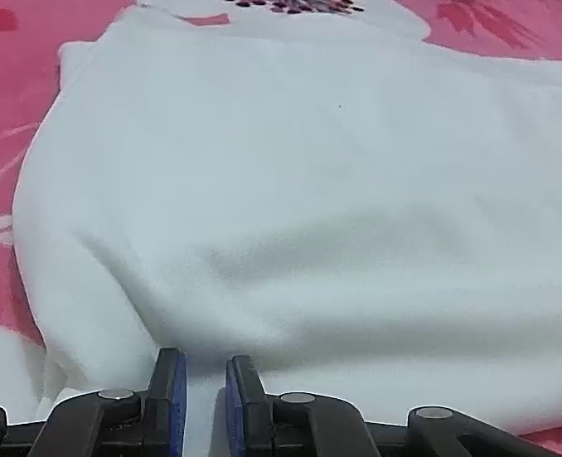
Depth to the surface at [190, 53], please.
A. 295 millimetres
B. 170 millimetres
A
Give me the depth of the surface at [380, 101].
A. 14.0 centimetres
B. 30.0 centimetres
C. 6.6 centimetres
B
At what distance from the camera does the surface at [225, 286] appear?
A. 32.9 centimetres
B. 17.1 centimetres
B
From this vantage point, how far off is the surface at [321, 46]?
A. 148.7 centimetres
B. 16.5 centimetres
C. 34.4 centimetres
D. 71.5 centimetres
C
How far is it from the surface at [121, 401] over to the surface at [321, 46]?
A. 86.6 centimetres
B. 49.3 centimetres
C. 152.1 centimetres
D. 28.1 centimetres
D
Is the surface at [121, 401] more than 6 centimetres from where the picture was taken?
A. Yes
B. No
A
